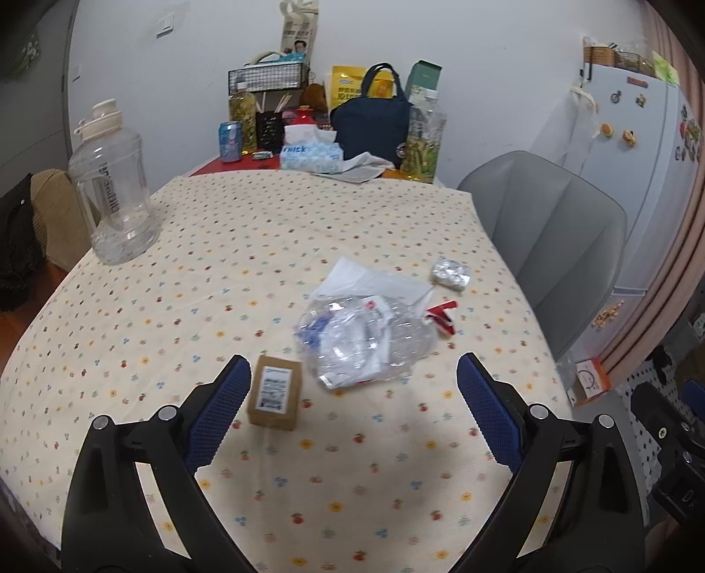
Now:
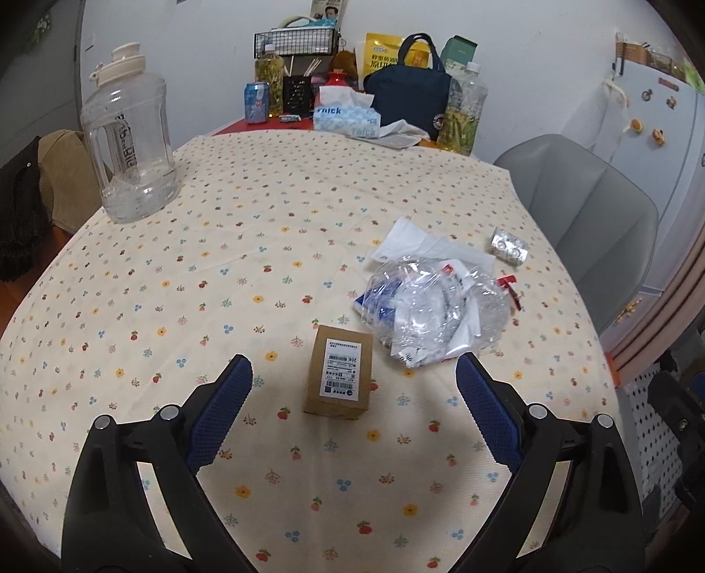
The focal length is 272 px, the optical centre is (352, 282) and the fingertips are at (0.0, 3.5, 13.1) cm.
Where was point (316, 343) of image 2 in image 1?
[257, 369]
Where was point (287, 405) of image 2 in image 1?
[239, 418]
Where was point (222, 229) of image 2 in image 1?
[194, 273]
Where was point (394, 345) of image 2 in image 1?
[318, 371]
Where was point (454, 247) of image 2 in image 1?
[389, 280]
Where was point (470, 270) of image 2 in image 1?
[390, 305]
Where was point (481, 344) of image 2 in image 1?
[393, 369]
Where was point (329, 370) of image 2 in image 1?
[263, 390]
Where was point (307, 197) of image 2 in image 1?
[267, 240]
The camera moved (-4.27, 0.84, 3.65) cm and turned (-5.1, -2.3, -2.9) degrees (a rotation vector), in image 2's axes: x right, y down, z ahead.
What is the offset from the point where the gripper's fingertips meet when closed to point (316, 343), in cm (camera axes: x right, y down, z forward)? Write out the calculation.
Same point in image 1: (257, 369)
Lens distortion: too large to triangulate
Depth ≈ 14.2 cm
Right of the camera = (x − centre x) × depth / focal length = (316 − 352) × 14.2 / 272 = -1.9 cm
Down from the camera = (y − centre y) × depth / focal length = (343 − 282) × 14.2 / 272 = 3.2 cm
From the fingertips = (right, down, depth) − fingertips = (-1.9, 3.2, 14.2) − (0.0, 3.5, 13.1) = (-1.9, -0.3, 1.1) cm
Is that point where the fingertips would close? maybe
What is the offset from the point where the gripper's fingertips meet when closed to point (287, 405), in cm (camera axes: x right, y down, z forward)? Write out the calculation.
Same point in image 1: (239, 418)
Lens distortion: too large to triangulate
Depth ≈ 14.3 cm
Right of the camera ≈ -3.8 cm
Down from the camera ≈ 7.2 cm
From the fingertips = (right, down, depth) − fingertips = (-3.8, 7.2, 14.3) − (0.0, 3.5, 13.1) = (-3.8, 3.7, 1.2) cm
Is that point where the fingertips would close? no
